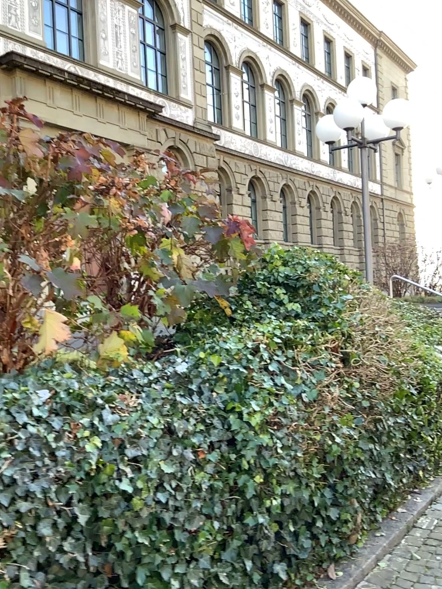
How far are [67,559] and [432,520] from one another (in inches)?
119

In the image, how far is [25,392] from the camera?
2.25m

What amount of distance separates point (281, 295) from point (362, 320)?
0.72 m

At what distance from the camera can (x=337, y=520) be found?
11.5 feet

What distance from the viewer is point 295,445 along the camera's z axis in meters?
3.13

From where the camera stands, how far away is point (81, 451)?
219cm

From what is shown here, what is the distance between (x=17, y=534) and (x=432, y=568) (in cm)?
267

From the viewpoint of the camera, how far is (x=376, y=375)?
13.4ft

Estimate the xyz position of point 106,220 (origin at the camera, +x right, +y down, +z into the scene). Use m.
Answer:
(-0.59, -0.38, 3.06)

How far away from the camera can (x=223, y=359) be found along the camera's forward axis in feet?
10.2

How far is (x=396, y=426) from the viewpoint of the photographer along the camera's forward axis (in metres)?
4.34

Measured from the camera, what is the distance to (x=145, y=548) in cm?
227

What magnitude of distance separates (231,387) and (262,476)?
0.46 metres

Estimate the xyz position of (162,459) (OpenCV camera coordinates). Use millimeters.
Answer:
(-238, 670, 2418)

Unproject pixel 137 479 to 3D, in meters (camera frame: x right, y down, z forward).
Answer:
(-0.32, 0.71, 2.30)

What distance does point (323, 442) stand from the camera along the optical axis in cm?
341

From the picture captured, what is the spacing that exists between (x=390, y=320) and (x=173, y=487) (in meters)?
3.03

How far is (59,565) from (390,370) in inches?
121
